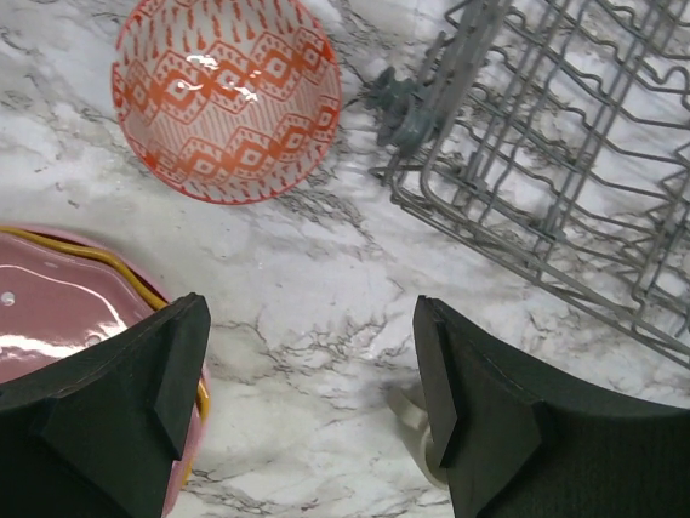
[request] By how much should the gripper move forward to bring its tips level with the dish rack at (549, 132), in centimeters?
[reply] 22.6 cm
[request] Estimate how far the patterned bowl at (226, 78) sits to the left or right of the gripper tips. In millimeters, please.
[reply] 57 mm to the left
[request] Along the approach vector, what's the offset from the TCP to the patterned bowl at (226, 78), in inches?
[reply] 7.2 in
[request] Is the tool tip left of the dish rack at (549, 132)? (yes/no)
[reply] yes
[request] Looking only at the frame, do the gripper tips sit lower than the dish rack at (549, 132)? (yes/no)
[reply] yes
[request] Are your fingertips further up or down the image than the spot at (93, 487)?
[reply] up
